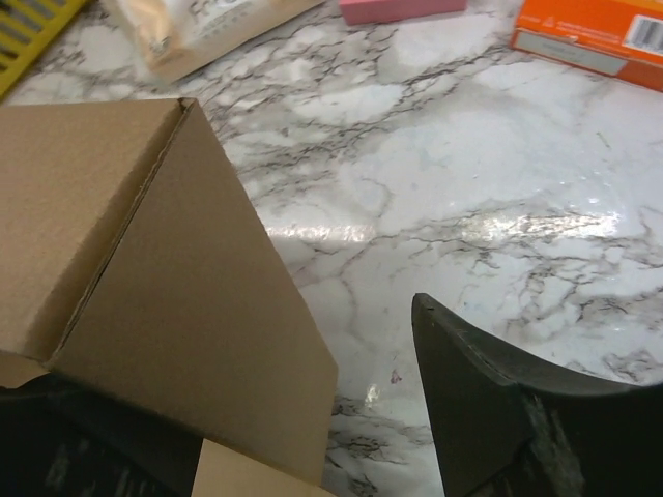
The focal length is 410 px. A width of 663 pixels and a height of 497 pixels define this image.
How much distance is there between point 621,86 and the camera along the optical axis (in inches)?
9.43

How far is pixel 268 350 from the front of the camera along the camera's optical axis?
13.8 centimetres

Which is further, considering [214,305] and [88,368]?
[214,305]

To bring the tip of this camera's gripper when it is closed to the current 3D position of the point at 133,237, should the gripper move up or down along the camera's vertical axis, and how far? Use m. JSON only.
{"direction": "up", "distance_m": 0.022}

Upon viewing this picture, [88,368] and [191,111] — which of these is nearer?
[88,368]

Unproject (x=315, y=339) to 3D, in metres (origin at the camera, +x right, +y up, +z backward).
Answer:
(-0.009, -0.042, -0.192)

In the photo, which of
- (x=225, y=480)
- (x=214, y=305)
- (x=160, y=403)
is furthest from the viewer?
(x=225, y=480)

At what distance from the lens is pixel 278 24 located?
285 mm

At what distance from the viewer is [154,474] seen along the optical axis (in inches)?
3.55

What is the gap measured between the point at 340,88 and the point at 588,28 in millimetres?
150

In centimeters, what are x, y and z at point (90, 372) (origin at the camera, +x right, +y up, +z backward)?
(-4.0, -2.0, -6.6)

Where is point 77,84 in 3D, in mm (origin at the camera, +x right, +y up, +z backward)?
(-216, 140, -337)

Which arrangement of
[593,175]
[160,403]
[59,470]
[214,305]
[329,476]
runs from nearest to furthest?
[59,470], [160,403], [214,305], [593,175], [329,476]

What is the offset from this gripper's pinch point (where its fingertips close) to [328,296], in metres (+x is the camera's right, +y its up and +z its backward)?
(0.002, -0.011, -0.125)

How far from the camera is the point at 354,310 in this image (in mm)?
269

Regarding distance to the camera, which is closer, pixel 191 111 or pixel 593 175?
pixel 191 111

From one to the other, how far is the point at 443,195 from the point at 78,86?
31.2cm

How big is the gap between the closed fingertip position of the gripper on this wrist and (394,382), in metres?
0.14

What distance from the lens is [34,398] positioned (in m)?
0.06

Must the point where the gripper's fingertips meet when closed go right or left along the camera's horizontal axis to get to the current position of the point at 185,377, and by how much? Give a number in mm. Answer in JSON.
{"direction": "left", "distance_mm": 27}

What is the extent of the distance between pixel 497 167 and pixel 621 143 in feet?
0.23

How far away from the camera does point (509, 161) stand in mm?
252

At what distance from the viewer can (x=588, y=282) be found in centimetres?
23.7

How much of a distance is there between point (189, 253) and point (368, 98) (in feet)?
0.72

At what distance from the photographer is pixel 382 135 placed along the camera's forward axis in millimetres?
272

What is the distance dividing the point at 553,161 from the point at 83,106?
0.25 m

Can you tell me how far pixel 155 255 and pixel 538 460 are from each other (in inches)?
2.97
